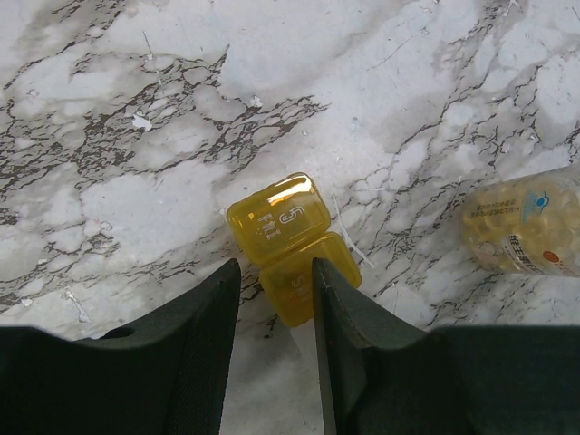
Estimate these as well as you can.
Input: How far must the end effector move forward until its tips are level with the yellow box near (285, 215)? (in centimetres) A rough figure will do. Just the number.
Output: 2
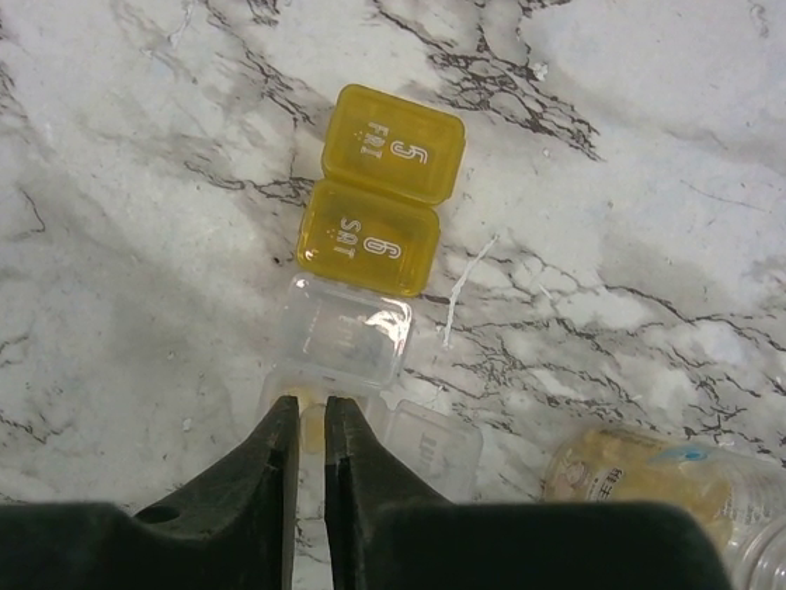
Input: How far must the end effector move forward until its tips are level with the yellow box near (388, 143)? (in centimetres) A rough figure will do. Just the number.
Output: 7
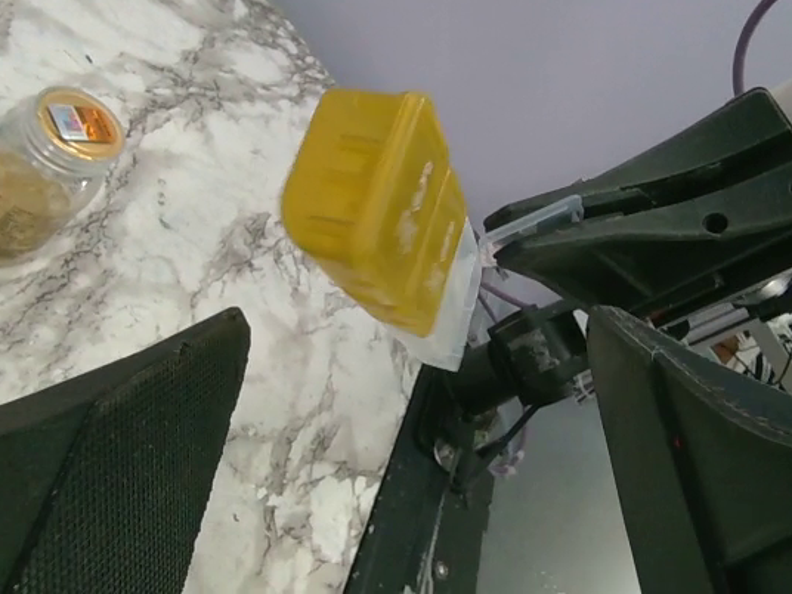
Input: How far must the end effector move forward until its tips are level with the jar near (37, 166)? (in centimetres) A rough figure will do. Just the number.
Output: 11
